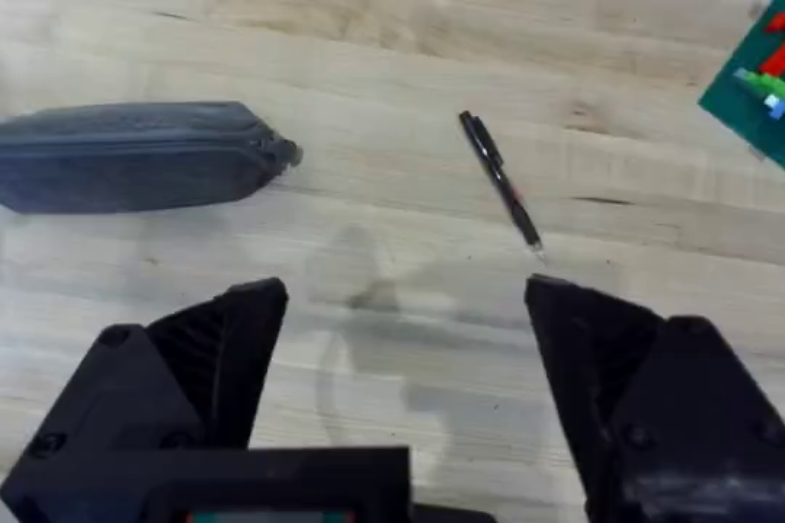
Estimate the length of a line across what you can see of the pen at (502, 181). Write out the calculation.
True span ≈ 13.4 cm
Opposite edges: (465, 112), (540, 250)
Span in the image = √((540 − 465)² + (250 − 112)²) = 157 px
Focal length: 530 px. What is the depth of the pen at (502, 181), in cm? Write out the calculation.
Depth = focal length × true span ÷ span in the image = 530 × 13.4 ÷ 157 = 45.2 cm
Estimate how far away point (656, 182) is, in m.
0.46
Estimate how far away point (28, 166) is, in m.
0.36
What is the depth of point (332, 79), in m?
0.46
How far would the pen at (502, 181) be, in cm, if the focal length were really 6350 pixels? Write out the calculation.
Depth = focal length × true span ÷ span in the image = 6350 × 13.4 ÷ 157 = 542.0 cm
